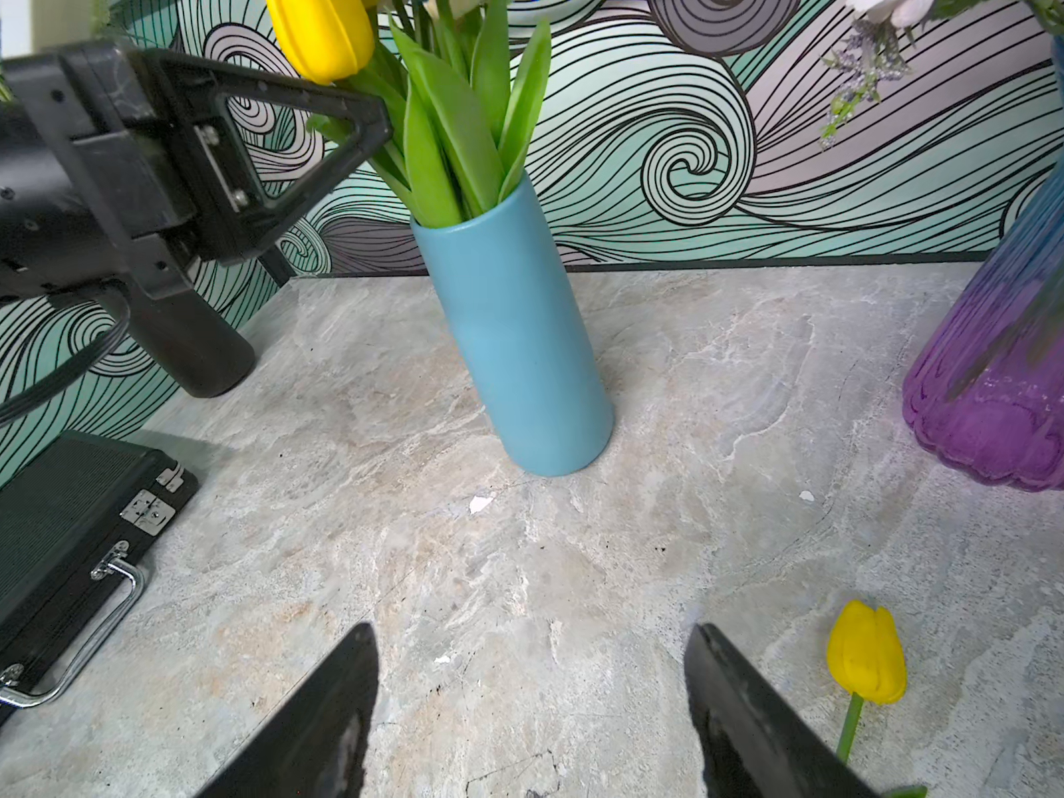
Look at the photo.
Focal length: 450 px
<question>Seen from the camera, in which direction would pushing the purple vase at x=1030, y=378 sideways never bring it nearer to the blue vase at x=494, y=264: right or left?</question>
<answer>right</answer>
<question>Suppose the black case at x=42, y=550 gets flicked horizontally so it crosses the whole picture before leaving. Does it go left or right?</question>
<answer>right</answer>
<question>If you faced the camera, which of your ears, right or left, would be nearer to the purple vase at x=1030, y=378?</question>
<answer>left</answer>
